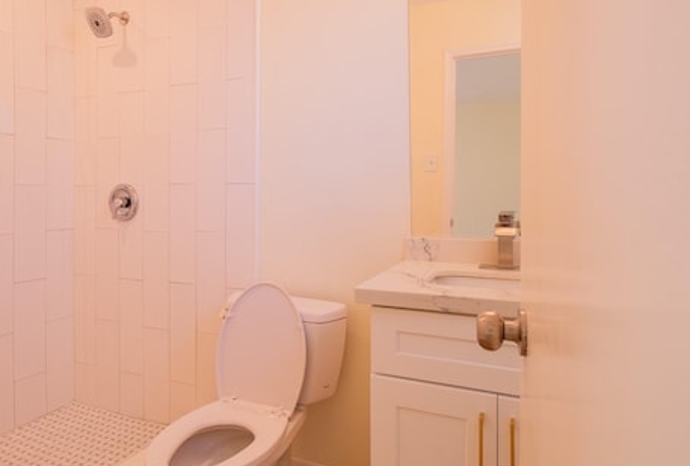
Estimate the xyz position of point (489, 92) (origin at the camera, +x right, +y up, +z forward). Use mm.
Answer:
(474, 464, 1407)

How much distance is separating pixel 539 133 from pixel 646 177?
0.30m

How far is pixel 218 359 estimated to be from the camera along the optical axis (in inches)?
59.7

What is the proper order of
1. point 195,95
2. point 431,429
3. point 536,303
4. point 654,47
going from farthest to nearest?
point 195,95 > point 431,429 > point 536,303 > point 654,47

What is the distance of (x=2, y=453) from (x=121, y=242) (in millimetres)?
921

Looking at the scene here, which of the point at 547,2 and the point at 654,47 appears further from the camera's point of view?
the point at 547,2

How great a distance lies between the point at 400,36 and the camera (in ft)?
4.92

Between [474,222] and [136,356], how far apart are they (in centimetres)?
157

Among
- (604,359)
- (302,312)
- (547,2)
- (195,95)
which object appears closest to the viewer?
(604,359)

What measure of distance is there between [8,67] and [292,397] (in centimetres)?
179

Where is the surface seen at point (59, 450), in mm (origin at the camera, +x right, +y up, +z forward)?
(-1137, -862, 1684)

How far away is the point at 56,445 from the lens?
5.62 feet

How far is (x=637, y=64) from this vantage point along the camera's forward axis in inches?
8.9

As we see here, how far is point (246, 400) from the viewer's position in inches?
59.0

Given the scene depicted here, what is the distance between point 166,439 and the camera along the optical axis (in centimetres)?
128

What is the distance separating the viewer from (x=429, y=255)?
150cm

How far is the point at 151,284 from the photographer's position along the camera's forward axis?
187cm

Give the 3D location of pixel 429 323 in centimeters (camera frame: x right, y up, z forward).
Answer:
(20, -21, 103)

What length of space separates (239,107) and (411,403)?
127 centimetres

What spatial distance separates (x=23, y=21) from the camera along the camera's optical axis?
1763 mm

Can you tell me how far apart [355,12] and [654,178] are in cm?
156

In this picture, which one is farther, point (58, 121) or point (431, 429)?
point (58, 121)

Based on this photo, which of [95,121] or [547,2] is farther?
[95,121]
